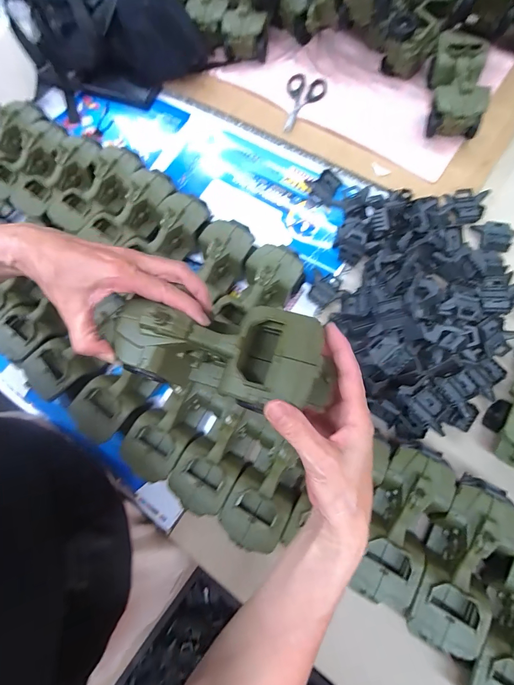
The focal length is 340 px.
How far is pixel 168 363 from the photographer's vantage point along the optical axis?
28.4cm

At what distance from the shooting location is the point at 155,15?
2.029 feet

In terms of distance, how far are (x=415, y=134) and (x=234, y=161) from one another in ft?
1.062

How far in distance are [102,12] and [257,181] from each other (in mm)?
436

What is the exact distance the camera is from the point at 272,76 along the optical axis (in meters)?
0.656

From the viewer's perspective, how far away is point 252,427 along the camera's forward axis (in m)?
0.451

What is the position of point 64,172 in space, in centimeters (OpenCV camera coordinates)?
(-33.4, -29.6, 59.1)

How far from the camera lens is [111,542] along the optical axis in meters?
0.338

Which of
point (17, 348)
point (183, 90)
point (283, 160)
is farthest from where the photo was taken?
point (183, 90)

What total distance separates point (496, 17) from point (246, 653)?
873mm

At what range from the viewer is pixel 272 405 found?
9.15 inches

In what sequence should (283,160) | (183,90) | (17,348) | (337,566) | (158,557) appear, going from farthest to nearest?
(183,90), (283,160), (17,348), (158,557), (337,566)

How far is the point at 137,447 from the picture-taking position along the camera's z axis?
17.95 inches

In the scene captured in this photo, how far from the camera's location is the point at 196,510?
436mm

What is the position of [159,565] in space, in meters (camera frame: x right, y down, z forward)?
(-0.124, 0.284, 0.432)

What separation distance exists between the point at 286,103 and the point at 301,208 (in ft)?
0.719

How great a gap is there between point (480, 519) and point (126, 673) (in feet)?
2.799

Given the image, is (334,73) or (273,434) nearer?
(273,434)

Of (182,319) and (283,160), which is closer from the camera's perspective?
(182,319)

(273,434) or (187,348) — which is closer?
(187,348)

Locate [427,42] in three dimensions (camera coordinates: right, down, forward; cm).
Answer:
(29.1, -51.3, 58.0)

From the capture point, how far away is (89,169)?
58.9 cm

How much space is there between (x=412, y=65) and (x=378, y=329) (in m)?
0.500
